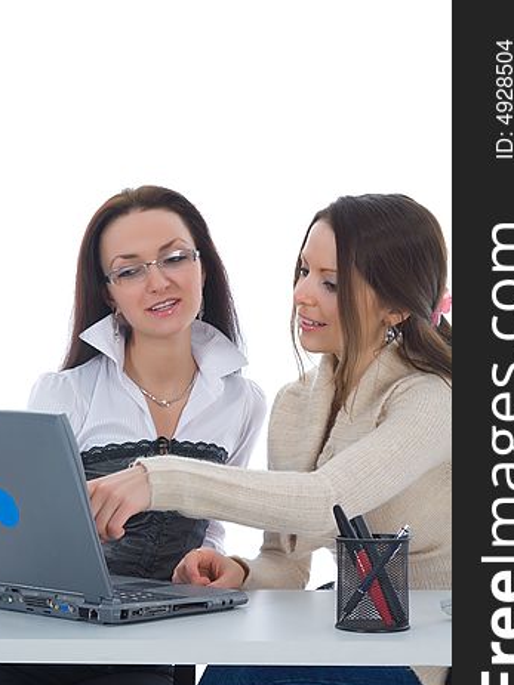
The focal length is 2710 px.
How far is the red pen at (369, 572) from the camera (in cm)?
309.4
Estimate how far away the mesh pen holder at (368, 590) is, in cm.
308.1
